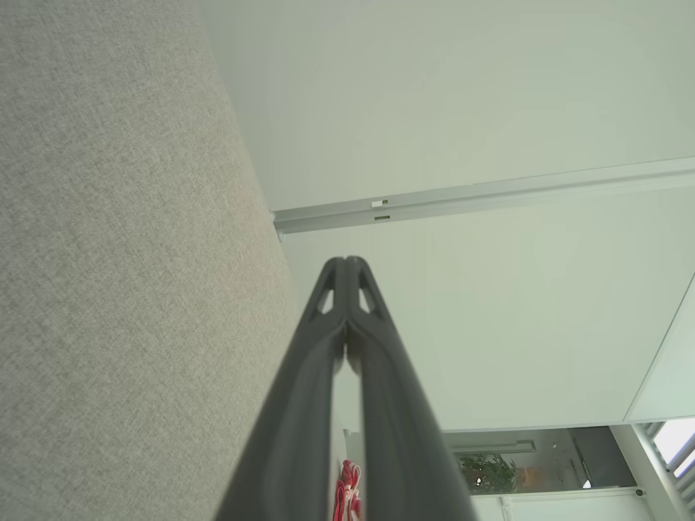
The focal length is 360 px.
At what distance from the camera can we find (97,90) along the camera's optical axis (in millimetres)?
170

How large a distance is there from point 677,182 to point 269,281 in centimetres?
73.9

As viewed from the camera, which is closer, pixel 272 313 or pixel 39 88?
pixel 39 88

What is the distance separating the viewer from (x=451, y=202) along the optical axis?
0.72 m

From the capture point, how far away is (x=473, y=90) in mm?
596

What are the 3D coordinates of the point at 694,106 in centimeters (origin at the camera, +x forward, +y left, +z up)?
(57.6, -58.5, 25.9)

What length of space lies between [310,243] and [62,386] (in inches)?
27.27

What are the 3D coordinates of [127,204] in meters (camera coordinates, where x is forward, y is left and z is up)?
(0.183, 0.119, 0.030)

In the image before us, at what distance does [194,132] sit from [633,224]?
81.7cm

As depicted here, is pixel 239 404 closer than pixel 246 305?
Yes

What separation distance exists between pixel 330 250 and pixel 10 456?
727mm

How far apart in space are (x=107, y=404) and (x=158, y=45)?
0.23 metres

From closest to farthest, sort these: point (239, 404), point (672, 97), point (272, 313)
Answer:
point (239, 404), point (272, 313), point (672, 97)

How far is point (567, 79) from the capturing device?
568mm

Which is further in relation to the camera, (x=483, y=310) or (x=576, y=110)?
(x=483, y=310)

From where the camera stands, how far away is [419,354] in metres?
1.02

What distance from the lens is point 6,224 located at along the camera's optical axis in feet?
0.40

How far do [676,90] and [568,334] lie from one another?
0.58 metres

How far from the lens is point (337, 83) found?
0.60 metres

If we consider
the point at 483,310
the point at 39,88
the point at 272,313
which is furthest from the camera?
the point at 483,310

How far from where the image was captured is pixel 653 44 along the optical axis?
521mm

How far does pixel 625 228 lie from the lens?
0.71 meters

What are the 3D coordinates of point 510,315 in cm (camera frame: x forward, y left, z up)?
(89.3, -40.4, -13.5)
